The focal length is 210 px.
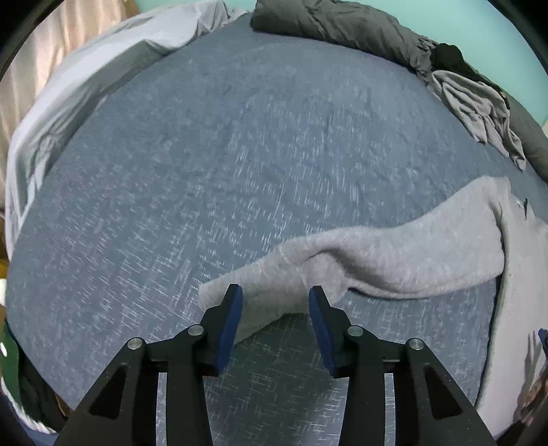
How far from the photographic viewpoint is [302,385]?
147 mm

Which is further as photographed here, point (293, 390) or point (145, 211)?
point (145, 211)

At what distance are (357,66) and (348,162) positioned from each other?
1.350 feet

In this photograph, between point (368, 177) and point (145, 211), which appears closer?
point (145, 211)

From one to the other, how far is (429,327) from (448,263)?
80 millimetres

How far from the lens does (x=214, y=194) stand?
22.1 cm

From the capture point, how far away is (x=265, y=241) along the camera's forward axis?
20.4 centimetres

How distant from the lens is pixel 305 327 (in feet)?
0.56

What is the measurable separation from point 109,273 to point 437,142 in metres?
0.57

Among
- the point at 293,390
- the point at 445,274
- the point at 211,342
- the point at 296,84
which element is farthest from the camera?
the point at 296,84

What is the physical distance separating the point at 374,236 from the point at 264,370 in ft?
0.50

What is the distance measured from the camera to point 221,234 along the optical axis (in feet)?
0.67

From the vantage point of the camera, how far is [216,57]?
38.4cm

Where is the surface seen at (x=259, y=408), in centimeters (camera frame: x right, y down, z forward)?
(-1.3, 15.1, 13.6)

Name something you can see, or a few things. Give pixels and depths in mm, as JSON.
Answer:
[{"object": "blue bed", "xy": [205, 171], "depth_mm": 233}, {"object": "sleeve", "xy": [376, 260], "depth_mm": 171}]

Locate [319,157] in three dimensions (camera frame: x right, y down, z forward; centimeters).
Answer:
(5.7, -9.6, 25.2)

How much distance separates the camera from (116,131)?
0.26 metres

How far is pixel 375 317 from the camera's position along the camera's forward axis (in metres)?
0.18
